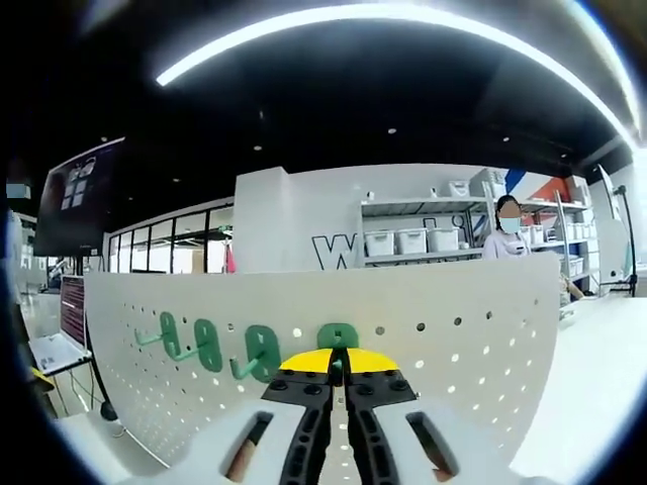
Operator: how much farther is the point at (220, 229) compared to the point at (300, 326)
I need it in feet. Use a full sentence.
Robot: With the point at (300, 326) set to zero depth, the point at (220, 229) sits at 10.8 feet.
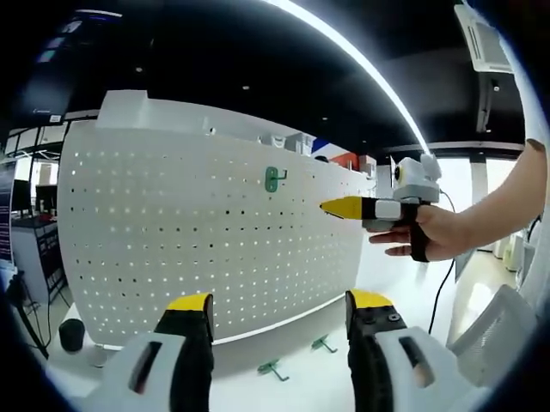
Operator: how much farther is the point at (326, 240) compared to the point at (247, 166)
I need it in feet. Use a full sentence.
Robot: With the point at (247, 166) set to zero depth, the point at (326, 240) sits at 0.4 feet.
